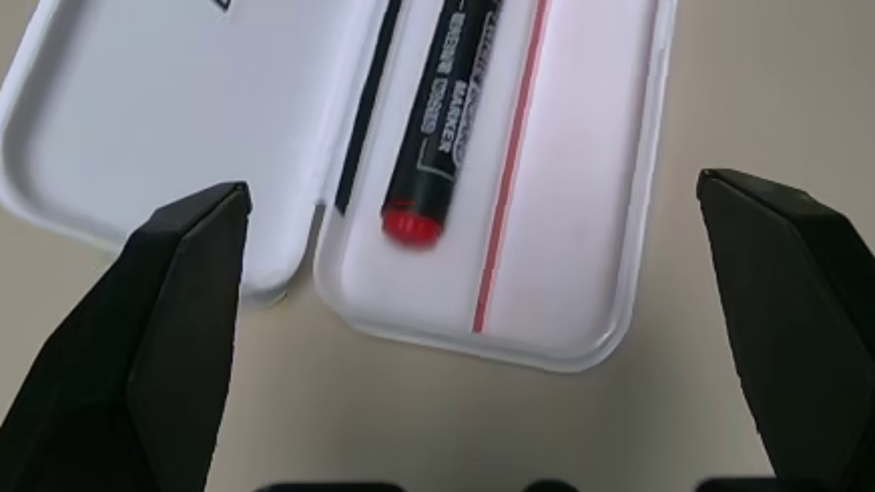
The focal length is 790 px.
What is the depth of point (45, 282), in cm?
25.4
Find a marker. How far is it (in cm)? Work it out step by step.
Pixel: (430, 157)
Edges: (428, 54), (483, 71)
Size in pixels = sqrt((483 - 428)**2 + (71 - 54)**2) = 58 px
Real size ~ 1.7 cm
Distance from the camera = focal length * real size / size in pixels = 790 * 1.7 / 58 = 23.2 cm
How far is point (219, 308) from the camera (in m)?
0.108
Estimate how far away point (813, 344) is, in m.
0.087
